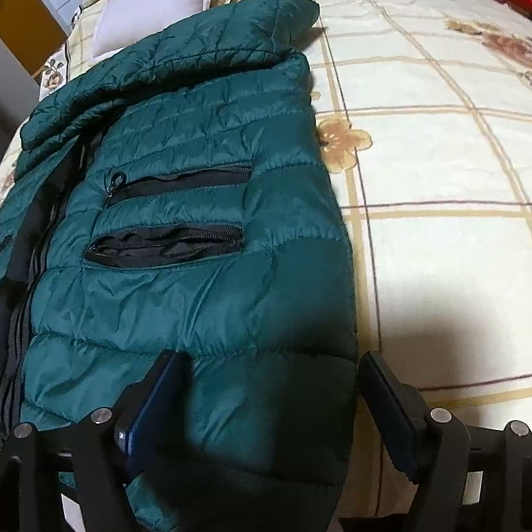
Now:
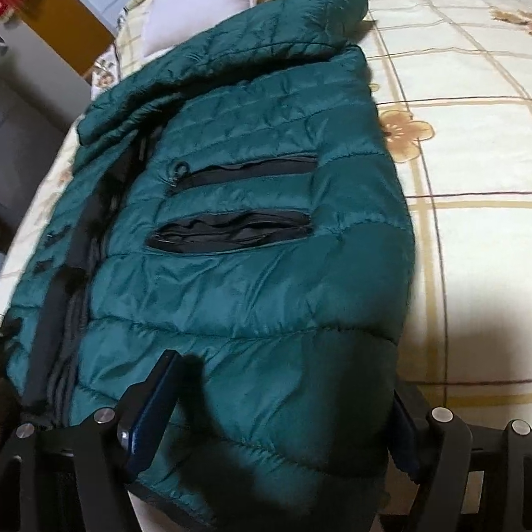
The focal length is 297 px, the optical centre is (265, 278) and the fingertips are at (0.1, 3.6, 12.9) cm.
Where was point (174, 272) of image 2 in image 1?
[110, 287]
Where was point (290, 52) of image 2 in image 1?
[234, 59]
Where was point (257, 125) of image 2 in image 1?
[193, 134]
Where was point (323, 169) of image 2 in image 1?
[256, 181]
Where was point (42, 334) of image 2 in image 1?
out of view
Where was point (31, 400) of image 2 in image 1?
out of view
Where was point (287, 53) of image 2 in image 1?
[231, 60]
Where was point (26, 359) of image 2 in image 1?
out of view
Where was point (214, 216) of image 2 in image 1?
[148, 229]
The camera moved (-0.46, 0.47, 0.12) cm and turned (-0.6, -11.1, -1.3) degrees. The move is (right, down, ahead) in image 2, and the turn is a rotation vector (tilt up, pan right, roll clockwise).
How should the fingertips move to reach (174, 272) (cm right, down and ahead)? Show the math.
Same point in image 1: (110, 287)
Lens distortion: too large to triangulate
Depth ~ 15.7 cm
Right of the camera ~ -5.0 cm
Down from the camera ~ -0.4 cm
From the fingertips = (right, down, depth) - fingertips = (-5.0, -0.4, 15.7) - (0.1, 3.6, 12.9) = (-5.1, -4.0, 2.8) cm
Between the fingers? no
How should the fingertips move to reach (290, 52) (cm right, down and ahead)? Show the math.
Same point in image 1: (234, 59)
Lens distortion: too large to triangulate
Depth ~ 20.5 cm
Right of the camera ~ 2.2 cm
Down from the camera ~ -19.9 cm
From the fingertips = (right, down, depth) - fingertips = (2.2, -19.9, 20.5) - (0.1, 3.6, 12.9) = (2.1, -23.5, 7.6) cm
Between the fingers? no
